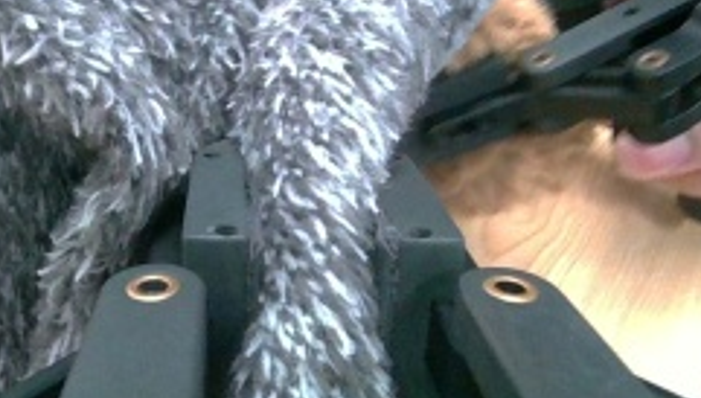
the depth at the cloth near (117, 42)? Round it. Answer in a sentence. The camera depth at the cloth near (117, 42) is 9 cm.
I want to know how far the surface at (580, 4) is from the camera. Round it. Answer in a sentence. The depth of the surface at (580, 4) is 21 cm.
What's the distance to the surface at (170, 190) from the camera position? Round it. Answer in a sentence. The estimated depth of the surface at (170, 190) from the camera is 9 cm.
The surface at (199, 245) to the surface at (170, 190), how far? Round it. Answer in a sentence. A string stretched from the surface at (199, 245) to the surface at (170, 190) would measure 2 cm.
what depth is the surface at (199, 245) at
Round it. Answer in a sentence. The surface at (199, 245) sits 8 cm from the camera.
